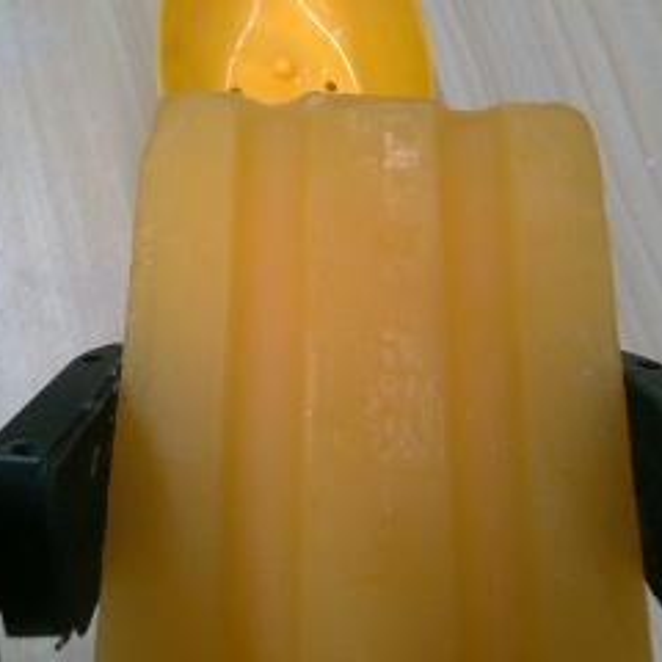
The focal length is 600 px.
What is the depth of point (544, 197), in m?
0.083
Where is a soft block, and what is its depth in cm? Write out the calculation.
Location: (365, 401)
Endpoints: (122, 377), (619, 377)
Size in the image = 619 - 122 = 497 px
Physical size ≈ 6.5 cm
Distance from the camera = focal length × physical size / size in the image = 600 × 6.5 / 497 = 7.8 cm
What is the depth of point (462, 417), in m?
0.077
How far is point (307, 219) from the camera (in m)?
0.081
